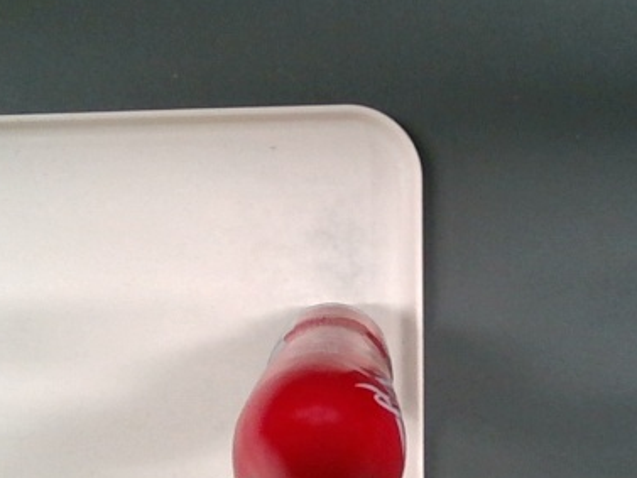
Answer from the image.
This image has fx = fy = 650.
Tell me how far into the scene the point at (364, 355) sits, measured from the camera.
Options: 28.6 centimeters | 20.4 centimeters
20.4 centimeters
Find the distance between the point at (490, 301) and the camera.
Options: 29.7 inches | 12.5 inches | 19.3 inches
12.5 inches
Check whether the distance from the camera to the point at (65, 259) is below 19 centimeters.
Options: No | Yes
No
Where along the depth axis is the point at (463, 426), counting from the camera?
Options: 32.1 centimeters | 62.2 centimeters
32.1 centimeters
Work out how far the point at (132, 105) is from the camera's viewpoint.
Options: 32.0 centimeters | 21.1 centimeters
32.0 centimeters
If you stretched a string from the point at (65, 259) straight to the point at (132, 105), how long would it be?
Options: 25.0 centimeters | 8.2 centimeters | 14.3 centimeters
8.2 centimeters
